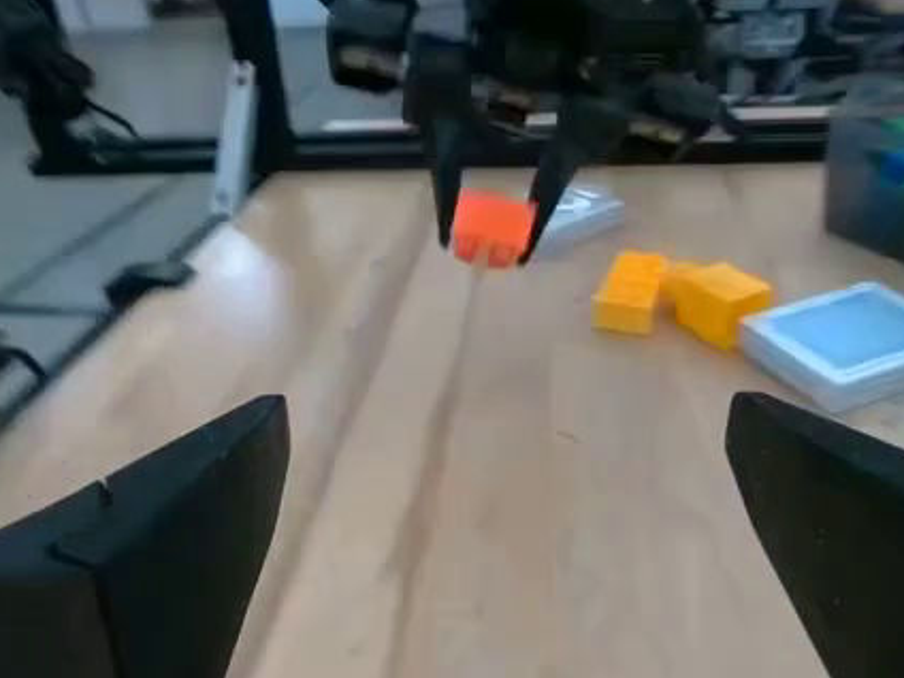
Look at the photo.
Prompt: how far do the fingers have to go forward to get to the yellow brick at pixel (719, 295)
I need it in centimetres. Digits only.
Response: 24.9

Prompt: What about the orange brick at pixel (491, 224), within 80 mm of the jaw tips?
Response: No.

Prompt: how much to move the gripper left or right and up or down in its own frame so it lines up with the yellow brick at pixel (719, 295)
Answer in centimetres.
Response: 13.6 to the right / 6.8 down

